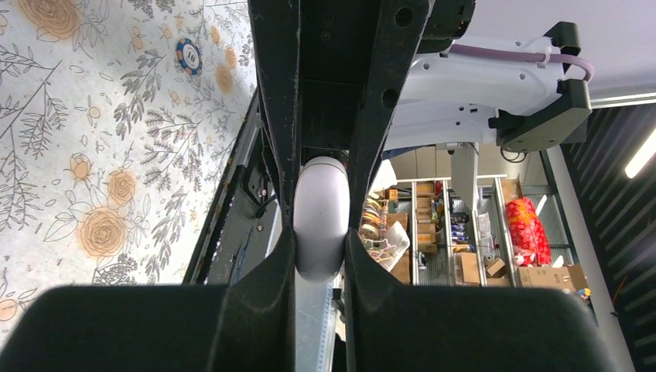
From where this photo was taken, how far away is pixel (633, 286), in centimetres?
332.9 centimetres
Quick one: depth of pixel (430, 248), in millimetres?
4058 millimetres
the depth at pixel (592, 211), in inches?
151.8 inches
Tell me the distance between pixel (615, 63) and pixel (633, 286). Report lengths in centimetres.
383.0 centimetres
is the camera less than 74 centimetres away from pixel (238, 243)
yes
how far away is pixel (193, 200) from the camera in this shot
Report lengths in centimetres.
37.8 centimetres
